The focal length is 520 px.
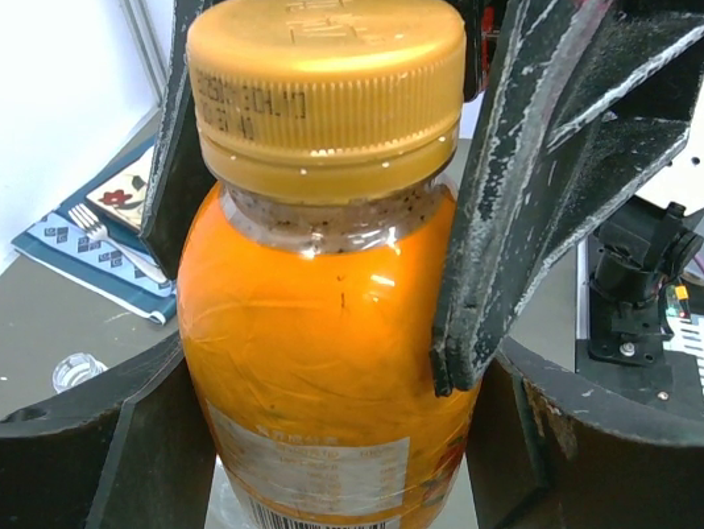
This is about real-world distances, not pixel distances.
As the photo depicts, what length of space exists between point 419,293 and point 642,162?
0.179 ft

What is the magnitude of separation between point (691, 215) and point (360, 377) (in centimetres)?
47.6

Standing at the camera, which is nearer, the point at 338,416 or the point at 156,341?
the point at 338,416

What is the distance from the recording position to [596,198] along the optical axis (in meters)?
0.095

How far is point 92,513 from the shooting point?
0.067 m

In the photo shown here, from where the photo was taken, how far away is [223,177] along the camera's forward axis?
0.235ft

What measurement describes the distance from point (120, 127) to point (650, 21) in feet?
3.039

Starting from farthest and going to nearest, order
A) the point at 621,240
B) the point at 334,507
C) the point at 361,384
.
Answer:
the point at 621,240, the point at 334,507, the point at 361,384

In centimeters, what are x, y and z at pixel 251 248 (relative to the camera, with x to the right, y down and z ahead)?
(-1.5, -0.2, 7.7)

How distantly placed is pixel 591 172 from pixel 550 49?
3.9 cm

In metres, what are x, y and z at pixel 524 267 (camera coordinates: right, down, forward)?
(0.027, 0.000, 0.081)

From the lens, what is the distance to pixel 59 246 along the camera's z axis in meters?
0.682

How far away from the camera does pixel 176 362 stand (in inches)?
3.98

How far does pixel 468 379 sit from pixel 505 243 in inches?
0.80

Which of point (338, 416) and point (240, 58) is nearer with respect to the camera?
point (240, 58)

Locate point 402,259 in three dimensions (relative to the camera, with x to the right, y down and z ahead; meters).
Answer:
(0.008, -0.001, 0.078)

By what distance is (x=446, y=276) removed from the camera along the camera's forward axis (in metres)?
0.072

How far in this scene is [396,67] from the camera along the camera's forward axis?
0.059m

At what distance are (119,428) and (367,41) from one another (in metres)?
0.063

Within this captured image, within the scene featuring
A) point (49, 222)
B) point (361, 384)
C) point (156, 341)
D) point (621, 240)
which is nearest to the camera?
point (361, 384)

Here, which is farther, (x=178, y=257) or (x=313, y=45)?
(x=178, y=257)

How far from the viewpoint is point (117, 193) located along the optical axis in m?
0.726

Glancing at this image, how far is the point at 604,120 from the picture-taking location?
107 mm
